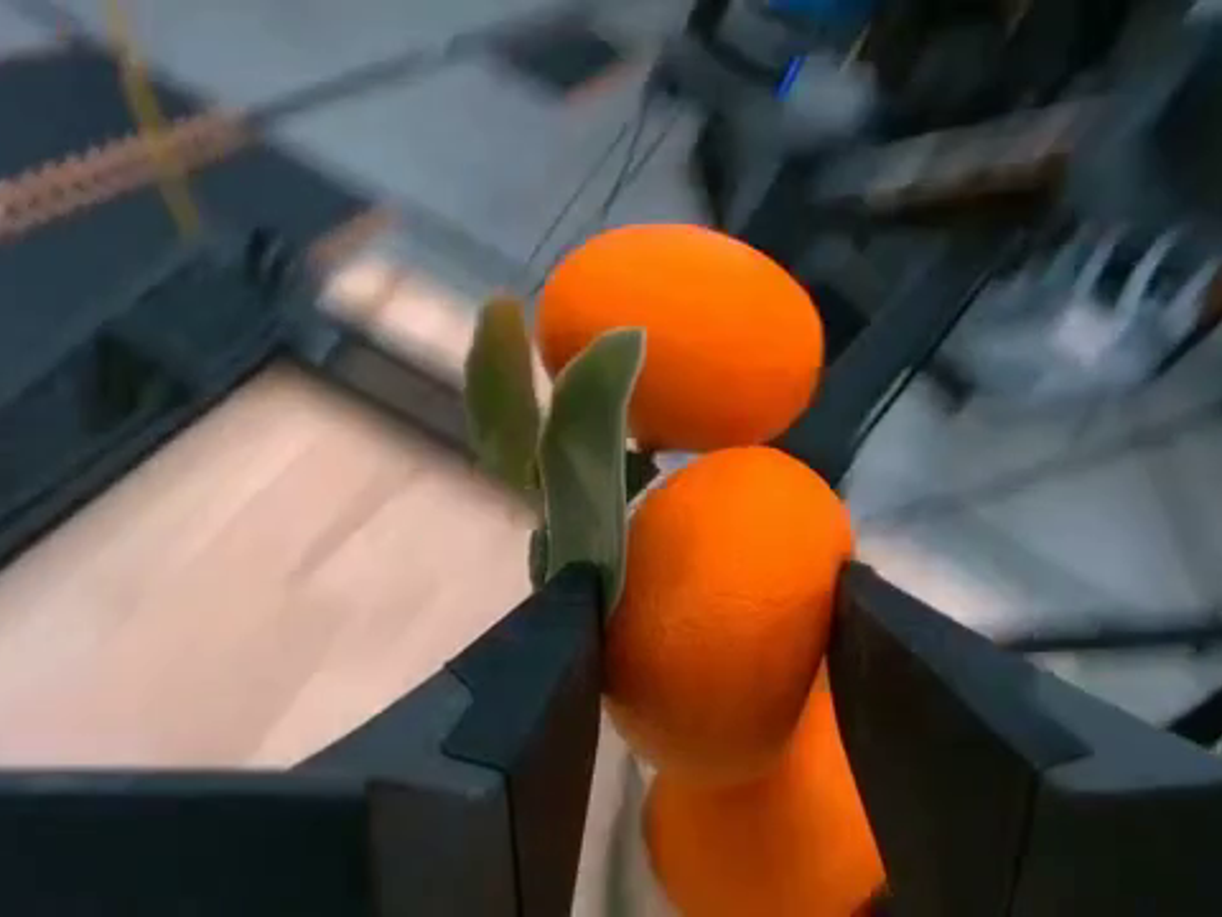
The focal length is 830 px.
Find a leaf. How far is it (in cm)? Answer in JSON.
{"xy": [584, 434], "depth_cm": 9.9}
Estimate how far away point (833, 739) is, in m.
0.117
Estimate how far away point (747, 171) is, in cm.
25.6
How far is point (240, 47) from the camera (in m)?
2.715
